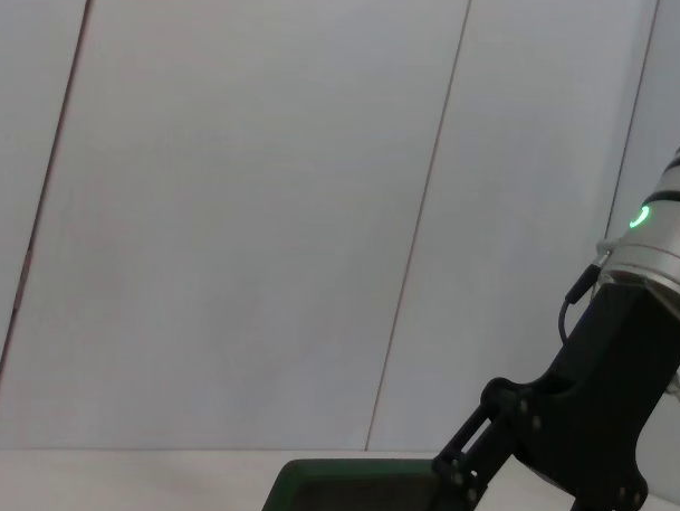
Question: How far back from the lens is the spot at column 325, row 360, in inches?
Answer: Somewhere near 27.8in.

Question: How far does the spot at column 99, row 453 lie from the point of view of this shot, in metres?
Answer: It's roughly 0.572m from the lens.

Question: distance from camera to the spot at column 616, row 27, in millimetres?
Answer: The camera is 918mm from the spot at column 616, row 27.

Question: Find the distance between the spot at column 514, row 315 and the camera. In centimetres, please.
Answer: It's roughly 87.8cm from the lens.

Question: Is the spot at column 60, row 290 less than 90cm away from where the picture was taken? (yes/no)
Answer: yes

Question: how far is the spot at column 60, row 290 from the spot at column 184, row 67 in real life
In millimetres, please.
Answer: About 208mm, straight-line.

